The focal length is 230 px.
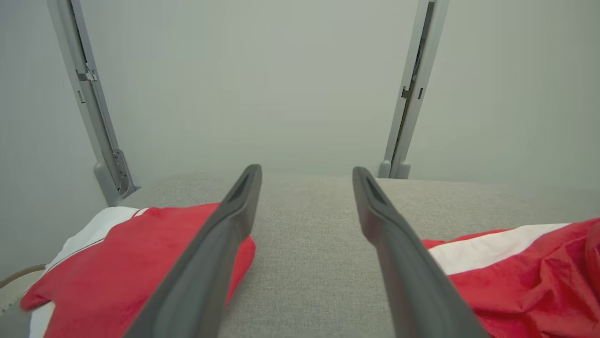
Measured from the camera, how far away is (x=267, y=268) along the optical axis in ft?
0.84

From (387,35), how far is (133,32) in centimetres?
74.4

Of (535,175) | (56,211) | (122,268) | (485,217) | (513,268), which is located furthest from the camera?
(535,175)

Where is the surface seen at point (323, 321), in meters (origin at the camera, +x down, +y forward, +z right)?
(0.149, 0.211, 0.022)

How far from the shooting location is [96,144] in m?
0.69

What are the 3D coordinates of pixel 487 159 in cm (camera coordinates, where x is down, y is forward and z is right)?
(-1.0, 81.1, 67.9)

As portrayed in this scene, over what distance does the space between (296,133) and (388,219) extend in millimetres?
722

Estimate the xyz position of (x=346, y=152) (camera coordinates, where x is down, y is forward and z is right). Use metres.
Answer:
(-0.035, 0.815, 0.166)

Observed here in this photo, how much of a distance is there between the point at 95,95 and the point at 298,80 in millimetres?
666

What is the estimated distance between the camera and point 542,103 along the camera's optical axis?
71.8 cm

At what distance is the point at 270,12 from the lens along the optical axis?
63.2cm

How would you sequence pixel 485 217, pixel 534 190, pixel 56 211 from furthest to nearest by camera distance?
pixel 56 211, pixel 534 190, pixel 485 217

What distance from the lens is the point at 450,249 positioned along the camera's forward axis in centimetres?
26.3

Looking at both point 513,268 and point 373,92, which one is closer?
point 513,268

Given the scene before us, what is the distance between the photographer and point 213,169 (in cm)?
84.7

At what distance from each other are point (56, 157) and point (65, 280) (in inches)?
22.46

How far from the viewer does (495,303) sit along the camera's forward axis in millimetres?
207

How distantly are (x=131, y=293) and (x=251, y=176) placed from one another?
169mm

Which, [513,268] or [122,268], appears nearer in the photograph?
[122,268]

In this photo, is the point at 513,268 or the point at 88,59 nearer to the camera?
the point at 513,268

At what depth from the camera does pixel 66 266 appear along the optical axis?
232mm

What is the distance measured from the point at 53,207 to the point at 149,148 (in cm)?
32.5

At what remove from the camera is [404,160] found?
82.6 cm
